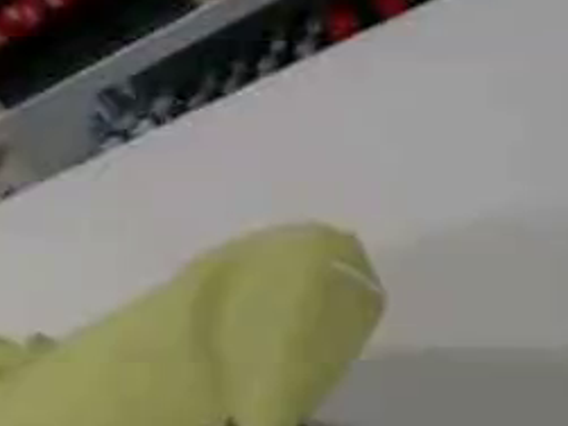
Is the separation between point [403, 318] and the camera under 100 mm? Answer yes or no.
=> no
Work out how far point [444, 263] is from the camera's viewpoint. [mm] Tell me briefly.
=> Roughly 297 mm from the viewpoint.
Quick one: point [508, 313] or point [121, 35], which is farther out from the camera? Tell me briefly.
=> I'd go with point [121, 35].
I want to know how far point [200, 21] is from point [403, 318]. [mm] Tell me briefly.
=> I get 868 mm.
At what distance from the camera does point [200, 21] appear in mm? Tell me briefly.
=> Close to 1080 mm.
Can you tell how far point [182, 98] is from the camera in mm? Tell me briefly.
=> Depth: 1316 mm.
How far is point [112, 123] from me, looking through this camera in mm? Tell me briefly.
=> Point [112, 123] sits about 1402 mm away.
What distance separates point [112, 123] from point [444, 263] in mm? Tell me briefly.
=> About 1184 mm, straight-line.
